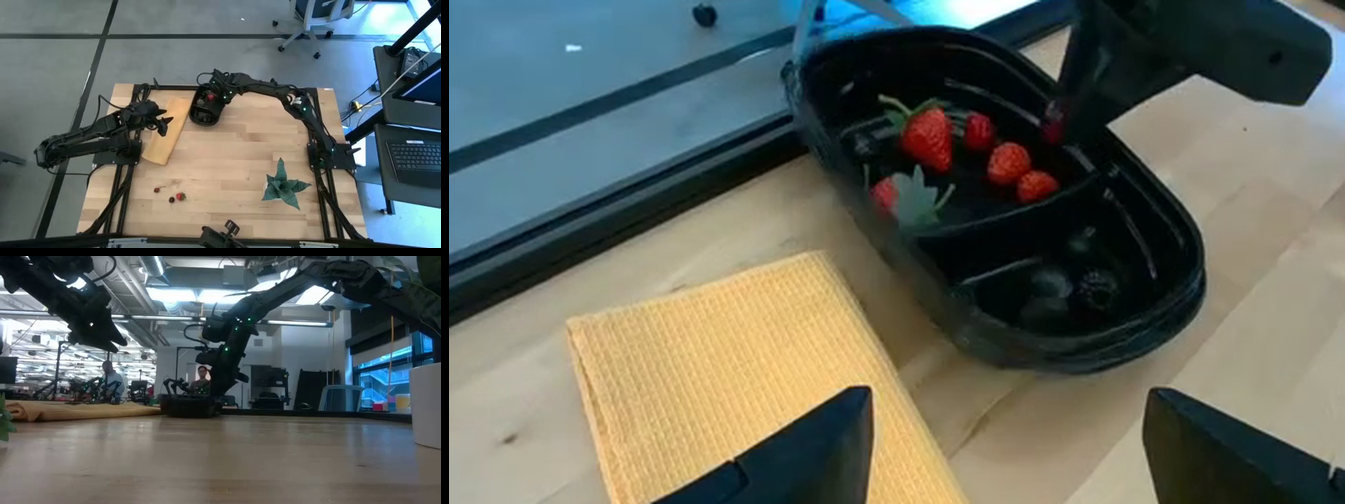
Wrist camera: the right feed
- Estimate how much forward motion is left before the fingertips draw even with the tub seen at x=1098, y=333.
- approx. 0.137 m
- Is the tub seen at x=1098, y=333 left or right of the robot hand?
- right
